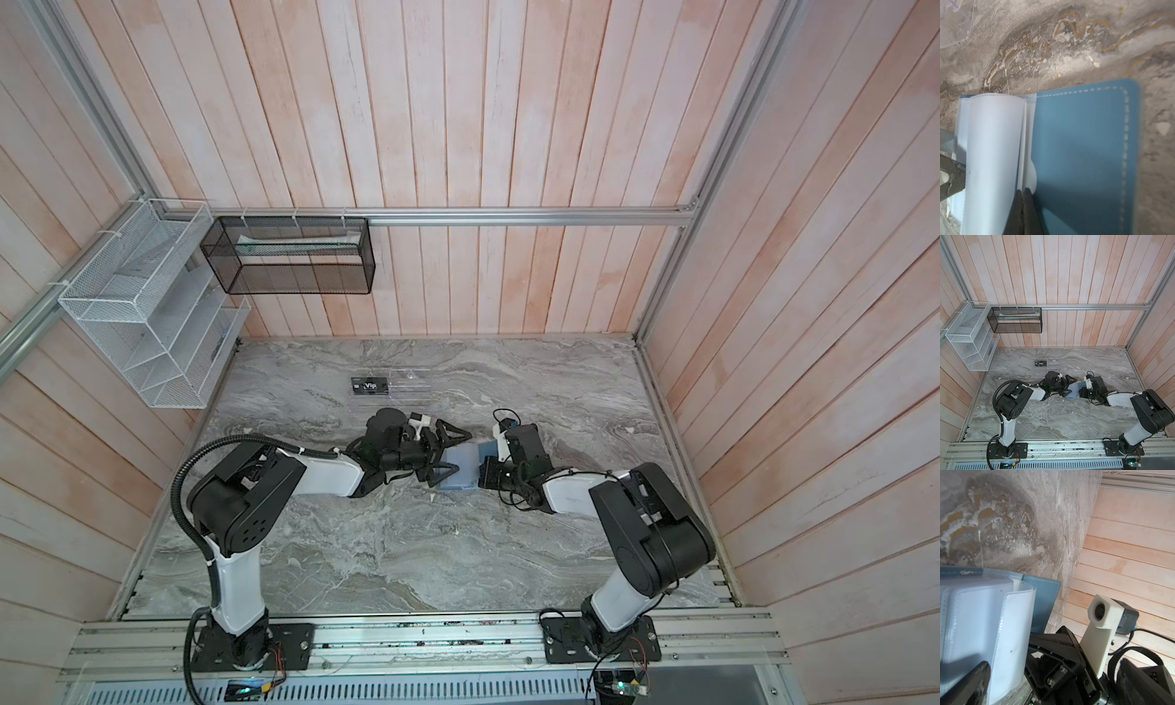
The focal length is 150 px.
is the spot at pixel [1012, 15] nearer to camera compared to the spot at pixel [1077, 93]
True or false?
false
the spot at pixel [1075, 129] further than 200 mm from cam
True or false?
false
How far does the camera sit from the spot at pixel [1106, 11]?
Roughly 101 mm from the viewpoint.
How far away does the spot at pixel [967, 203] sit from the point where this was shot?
It's roughly 105 mm from the lens.
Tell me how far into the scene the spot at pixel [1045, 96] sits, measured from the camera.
That's 110 mm.
